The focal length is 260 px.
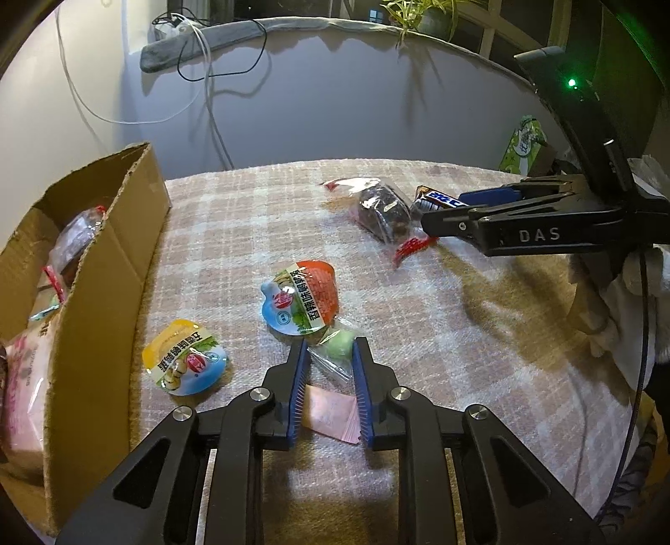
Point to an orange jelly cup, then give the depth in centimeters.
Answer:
(304, 296), 12.9 centimeters

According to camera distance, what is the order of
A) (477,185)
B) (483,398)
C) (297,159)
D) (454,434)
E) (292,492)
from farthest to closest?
(297,159) > (477,185) > (483,398) > (292,492) > (454,434)

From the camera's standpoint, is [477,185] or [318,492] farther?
[477,185]

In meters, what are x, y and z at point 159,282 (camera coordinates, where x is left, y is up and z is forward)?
(0.115, -0.002, 0.146)

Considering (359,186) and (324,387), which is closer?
(324,387)

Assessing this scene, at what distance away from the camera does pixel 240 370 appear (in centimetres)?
12.0

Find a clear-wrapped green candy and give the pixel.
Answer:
(339, 348)

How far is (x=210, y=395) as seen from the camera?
10.9cm

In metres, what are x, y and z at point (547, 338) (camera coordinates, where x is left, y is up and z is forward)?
(-0.162, -0.044, 0.139)

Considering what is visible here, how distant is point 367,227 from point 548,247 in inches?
4.92

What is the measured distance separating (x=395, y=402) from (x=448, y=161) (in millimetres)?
843

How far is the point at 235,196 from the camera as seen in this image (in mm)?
203

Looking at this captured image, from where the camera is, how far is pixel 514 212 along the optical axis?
0.325ft

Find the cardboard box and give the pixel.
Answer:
[105, 268]

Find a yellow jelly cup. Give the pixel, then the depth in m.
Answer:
[184, 363], 0.101 m

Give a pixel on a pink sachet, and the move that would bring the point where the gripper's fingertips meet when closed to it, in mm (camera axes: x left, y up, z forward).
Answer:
(331, 413), offset (0, -27, -23)

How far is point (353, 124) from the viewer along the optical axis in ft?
1.893

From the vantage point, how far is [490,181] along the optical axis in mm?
266

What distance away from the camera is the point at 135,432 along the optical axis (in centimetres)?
8.7

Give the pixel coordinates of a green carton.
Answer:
(524, 145)

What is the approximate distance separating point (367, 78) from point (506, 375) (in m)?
0.653

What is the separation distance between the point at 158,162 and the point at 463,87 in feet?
2.839

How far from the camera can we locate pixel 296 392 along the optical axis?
0.277 ft
